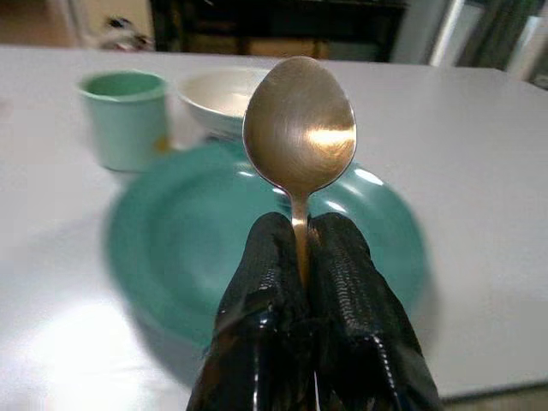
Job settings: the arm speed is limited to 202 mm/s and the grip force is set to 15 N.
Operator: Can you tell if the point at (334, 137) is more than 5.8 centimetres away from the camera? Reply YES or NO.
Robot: YES.
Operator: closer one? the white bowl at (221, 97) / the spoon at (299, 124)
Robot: The spoon.
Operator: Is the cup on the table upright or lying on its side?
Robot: Upright
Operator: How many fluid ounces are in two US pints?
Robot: There are 32 US fluid ounces in two US pints.
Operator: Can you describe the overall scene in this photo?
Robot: A gripper with black fingers is holding a metal spoon upright above a pale tabletop. Behind it are a green plate, a light green cup and a whitish bowl. The background is blurry, with dark furniture beyond the table.
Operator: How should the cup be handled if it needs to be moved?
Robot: Grip it gently around its sides and keep it level so it doesn't tip or knock the nearby dishes.
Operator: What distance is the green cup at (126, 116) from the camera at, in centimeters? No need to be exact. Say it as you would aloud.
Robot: Thirty centimetres.
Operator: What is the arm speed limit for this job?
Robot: 202 mm/s
